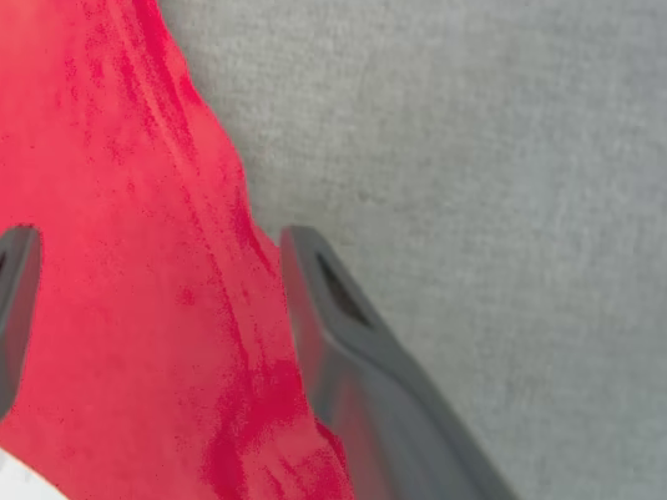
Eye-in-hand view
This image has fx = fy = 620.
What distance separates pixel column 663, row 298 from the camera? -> Roughly 20.5 cm.
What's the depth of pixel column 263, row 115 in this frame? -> Roughly 18.0 cm.
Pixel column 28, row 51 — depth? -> Roughly 15.0 cm.
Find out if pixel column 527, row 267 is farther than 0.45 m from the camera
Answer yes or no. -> No.
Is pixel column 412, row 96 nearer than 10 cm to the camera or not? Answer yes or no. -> No.
